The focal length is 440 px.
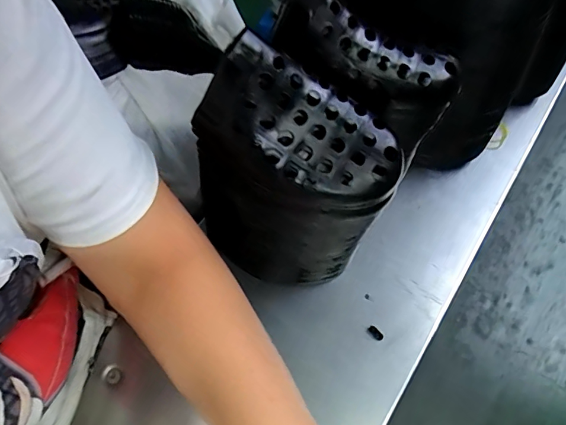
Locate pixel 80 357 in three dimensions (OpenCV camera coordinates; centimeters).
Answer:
(-15.8, 11.3, 34.6)

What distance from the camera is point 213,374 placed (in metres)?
0.252

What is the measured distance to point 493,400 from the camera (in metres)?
0.380

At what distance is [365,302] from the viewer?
40.1cm

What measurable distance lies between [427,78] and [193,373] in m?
0.234

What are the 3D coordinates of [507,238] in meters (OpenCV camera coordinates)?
(0.224, 0.026, 0.448)

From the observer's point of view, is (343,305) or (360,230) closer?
(360,230)

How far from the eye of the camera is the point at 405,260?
0.421 meters

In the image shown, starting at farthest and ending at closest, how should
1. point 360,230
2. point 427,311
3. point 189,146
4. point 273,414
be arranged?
point 189,146 → point 427,311 → point 360,230 → point 273,414

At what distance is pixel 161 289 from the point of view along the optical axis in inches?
10.41

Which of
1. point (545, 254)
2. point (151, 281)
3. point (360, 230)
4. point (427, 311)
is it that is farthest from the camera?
point (545, 254)

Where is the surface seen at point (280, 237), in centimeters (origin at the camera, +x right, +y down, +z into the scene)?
(-0.2, 1.9, 33.7)

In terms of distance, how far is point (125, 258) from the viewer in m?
0.266

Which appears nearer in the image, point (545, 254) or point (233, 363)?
point (233, 363)

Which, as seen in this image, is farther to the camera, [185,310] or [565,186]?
[565,186]

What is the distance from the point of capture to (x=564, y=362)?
0.397 meters

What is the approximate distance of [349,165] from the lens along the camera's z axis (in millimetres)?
266

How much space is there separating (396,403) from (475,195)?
0.215 metres

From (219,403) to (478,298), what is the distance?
0.278 m

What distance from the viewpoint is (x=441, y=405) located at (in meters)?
0.375

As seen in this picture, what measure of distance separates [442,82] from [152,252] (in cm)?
21.3

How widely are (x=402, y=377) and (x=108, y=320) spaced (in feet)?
0.850

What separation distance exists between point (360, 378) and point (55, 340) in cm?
23.7
